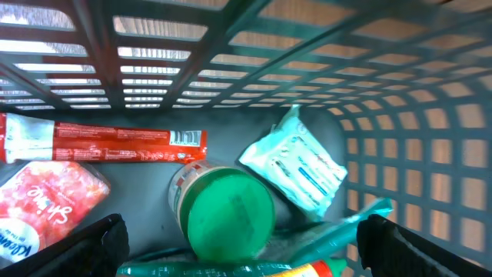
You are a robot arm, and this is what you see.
### Camera's-eye view: which sideways move, right or left, would carry the gripper clear of the packet at (x=287, y=157)?
left

### In the camera's view, shifting the gripper which way, right or left, would widen the sideways gap to the barcode at (x=183, y=138)?
right

### If the image were rotated 180 degrees, which side of the packet at (x=287, y=157) would the barcode at (x=183, y=138) be on, left or right?
right

